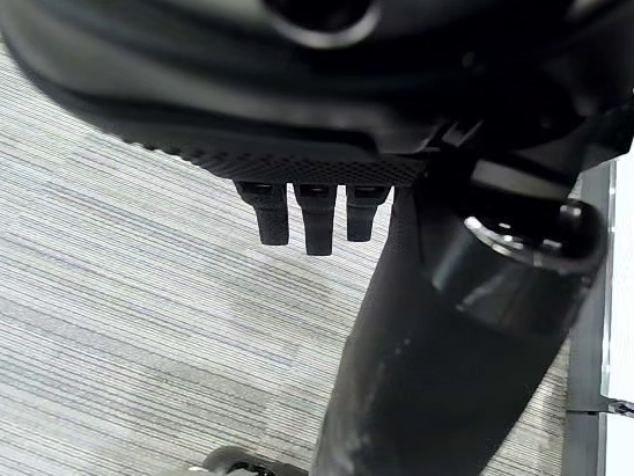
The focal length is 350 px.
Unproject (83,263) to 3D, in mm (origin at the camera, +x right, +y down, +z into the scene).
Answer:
(-362, 40, 591)

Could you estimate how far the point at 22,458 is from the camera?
0.510m

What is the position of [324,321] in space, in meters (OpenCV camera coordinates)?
(0.014, 0.143, 0.600)

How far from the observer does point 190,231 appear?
0.618 meters

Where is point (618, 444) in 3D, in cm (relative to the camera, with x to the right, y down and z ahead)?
(40.7, 27.9, 42.3)

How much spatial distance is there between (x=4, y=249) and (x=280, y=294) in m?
0.422

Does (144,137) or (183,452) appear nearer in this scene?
(144,137)

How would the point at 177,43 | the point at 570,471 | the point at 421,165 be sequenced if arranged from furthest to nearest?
the point at 570,471 > the point at 421,165 > the point at 177,43

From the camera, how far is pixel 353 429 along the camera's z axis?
0.285 ft

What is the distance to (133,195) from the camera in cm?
62.8

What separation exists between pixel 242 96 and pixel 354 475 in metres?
0.092

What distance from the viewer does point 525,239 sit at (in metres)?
0.058

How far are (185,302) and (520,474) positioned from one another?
0.621 m

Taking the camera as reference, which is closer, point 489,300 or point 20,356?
point 489,300

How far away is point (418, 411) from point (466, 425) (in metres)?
0.011

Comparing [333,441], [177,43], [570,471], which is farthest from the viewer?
[570,471]

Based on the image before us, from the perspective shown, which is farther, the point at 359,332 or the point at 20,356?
the point at 20,356

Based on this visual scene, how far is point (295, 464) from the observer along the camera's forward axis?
53.1 cm

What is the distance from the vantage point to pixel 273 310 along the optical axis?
1.957 ft

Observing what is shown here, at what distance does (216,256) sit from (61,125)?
1.138ft

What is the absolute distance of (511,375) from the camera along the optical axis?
65 mm

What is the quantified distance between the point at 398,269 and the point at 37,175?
729 mm

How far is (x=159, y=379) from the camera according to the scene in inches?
21.68
